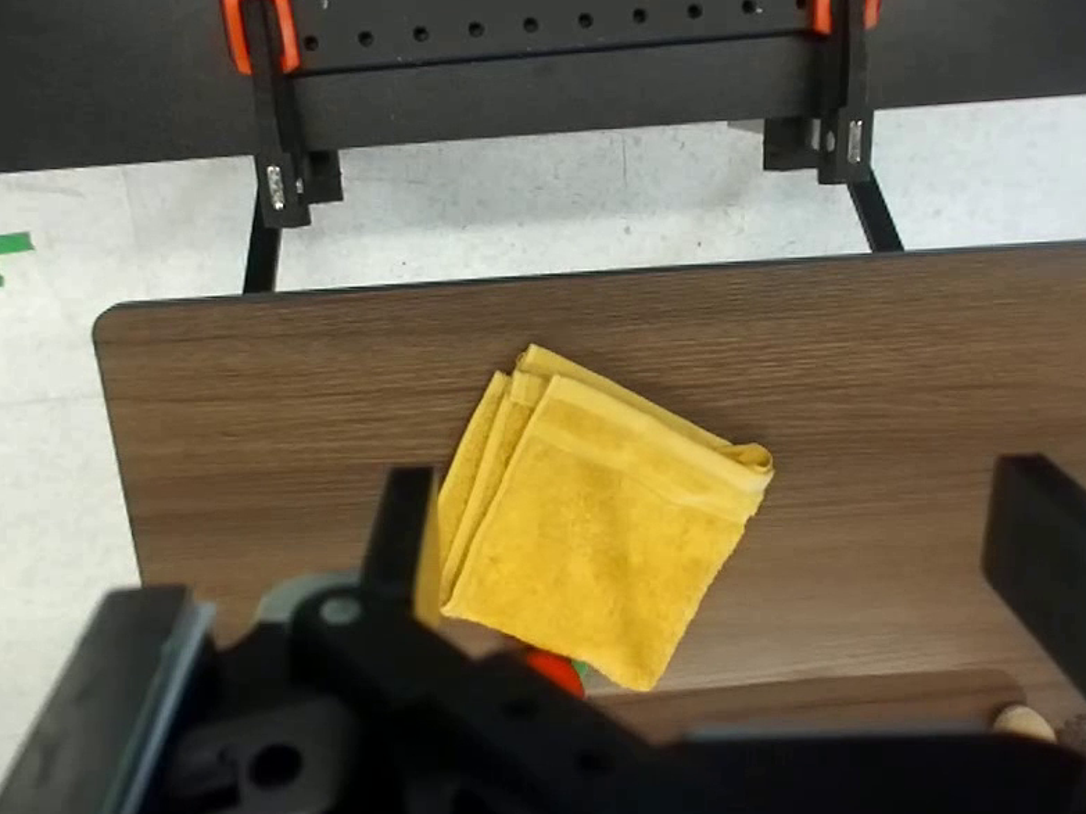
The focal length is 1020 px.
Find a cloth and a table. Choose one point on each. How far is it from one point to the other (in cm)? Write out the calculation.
Cloth: at (606, 519), depth ~ 62.0 cm
Table: at (934, 379), depth ~ 59.5 cm
Gap in the image plane ~ 20.9 cm
Depth gap = 62.0 - 59.5 = 2.5 cm
Total distance = sqrt(gap in the image plane**2 + depth gap**2) = sqrt(20.9**2 + 2.5**2) = 21.0 cm
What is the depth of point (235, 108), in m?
0.481
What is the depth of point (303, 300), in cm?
57.6
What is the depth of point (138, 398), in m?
0.594
